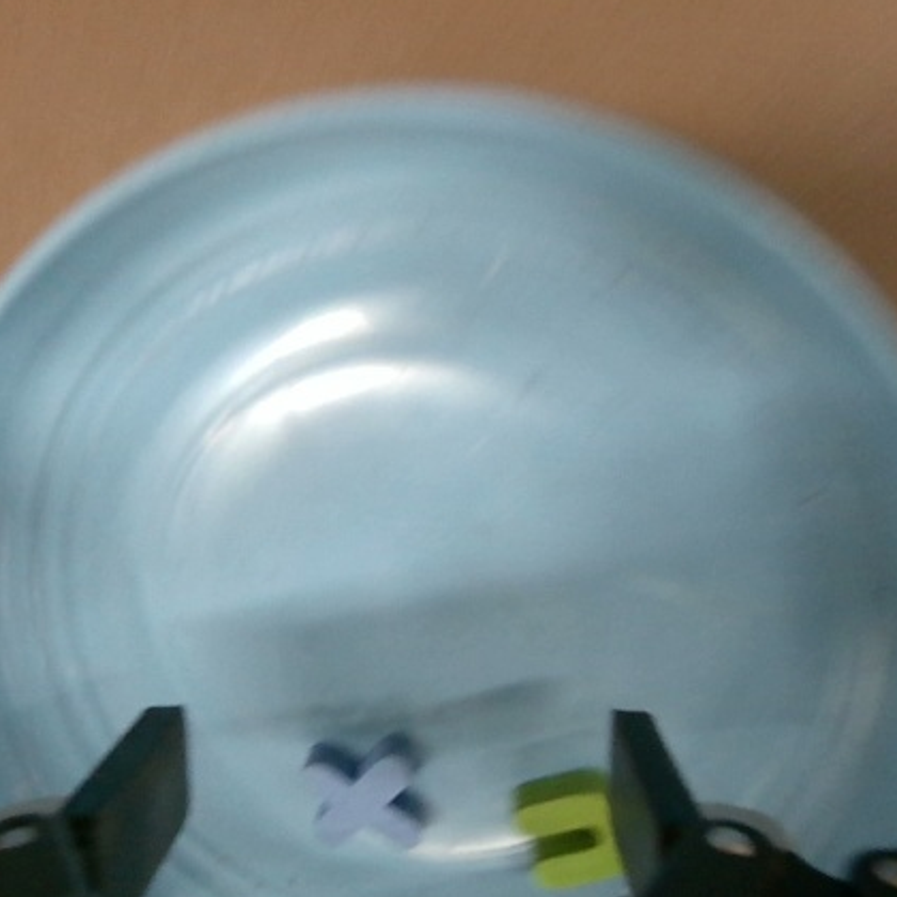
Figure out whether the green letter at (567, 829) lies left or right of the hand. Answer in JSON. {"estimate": "right"}
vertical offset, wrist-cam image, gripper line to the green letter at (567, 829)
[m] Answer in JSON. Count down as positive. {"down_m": 0.017}
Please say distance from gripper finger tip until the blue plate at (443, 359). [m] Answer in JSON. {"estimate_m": 0.081}
